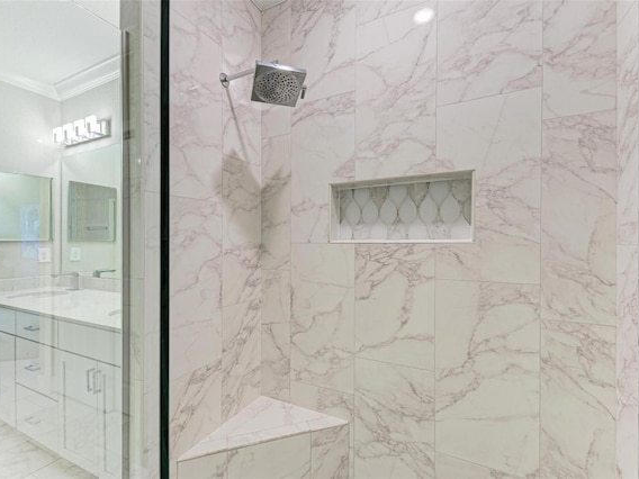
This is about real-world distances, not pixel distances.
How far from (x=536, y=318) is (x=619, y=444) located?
43cm

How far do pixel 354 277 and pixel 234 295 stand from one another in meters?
0.56

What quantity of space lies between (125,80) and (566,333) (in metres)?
1.40

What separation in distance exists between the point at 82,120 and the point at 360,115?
3.57 ft

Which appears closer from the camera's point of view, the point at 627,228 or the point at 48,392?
the point at 48,392

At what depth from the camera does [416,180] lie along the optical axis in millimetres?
1375

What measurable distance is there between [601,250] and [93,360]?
1414 mm

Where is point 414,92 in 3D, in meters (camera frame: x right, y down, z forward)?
(0.39, -0.60, 1.33)

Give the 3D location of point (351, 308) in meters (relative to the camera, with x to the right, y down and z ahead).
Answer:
(0.15, 0.31, 1.47)

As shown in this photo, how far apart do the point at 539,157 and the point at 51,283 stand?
4.66 feet

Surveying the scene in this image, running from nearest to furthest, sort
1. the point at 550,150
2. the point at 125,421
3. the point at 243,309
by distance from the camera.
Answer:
the point at 125,421 < the point at 550,150 < the point at 243,309

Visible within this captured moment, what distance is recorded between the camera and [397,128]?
4.47 feet

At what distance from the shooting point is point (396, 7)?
1.37 m

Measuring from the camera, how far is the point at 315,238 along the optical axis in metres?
1.55

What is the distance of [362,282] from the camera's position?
1.44 m

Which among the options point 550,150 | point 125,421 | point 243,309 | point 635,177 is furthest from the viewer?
point 243,309

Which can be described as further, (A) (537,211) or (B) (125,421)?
(A) (537,211)

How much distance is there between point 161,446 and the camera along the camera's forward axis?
1.50ft

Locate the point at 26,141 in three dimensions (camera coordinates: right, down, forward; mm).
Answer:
(-509, -171, 584)

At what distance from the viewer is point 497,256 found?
1.19 metres

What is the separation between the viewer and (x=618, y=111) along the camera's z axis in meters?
1.03

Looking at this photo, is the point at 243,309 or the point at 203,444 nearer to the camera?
the point at 203,444

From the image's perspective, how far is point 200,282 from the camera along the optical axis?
1.34 m
